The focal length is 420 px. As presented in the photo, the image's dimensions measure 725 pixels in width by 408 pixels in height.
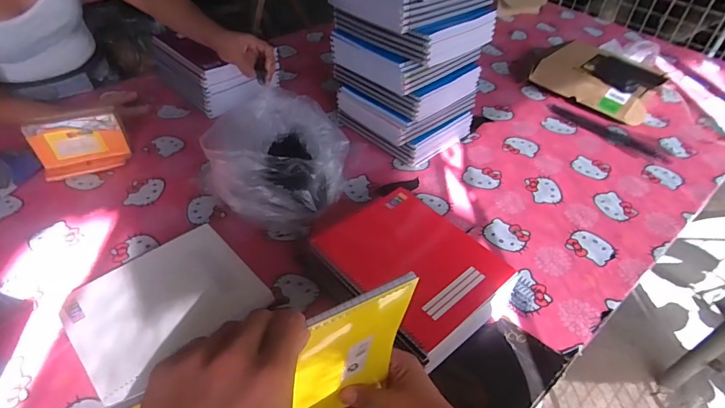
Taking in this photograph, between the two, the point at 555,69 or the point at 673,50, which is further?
the point at 673,50

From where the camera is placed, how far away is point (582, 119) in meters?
1.131

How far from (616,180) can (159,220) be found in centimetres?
96.1

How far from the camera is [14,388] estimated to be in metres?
0.576

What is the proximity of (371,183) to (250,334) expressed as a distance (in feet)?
2.220

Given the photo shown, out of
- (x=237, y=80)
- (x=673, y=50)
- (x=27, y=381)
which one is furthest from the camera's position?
(x=673, y=50)

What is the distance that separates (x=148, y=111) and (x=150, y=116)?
1.7cm

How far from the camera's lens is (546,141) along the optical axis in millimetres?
1025

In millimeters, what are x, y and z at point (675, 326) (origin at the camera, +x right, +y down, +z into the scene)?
(1365, 533, 1786)

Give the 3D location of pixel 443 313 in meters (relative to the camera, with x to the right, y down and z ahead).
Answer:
(0.112, 0.151, 0.575)

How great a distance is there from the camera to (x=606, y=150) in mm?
1021

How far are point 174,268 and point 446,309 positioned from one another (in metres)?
0.434

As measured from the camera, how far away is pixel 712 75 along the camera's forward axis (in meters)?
1.382

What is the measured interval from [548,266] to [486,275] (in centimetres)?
20.2

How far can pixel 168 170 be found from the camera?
0.930 meters

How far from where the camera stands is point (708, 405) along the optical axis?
1.525 m

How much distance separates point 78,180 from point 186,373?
843 millimetres

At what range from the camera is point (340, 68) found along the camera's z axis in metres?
0.942

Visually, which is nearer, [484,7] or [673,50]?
[484,7]

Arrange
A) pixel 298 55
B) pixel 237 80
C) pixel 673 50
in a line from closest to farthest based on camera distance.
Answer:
pixel 237 80 < pixel 298 55 < pixel 673 50

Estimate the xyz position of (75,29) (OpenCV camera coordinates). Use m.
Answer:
(-0.703, -0.428, 1.074)

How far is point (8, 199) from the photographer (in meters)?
0.847

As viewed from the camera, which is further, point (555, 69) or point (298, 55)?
point (298, 55)
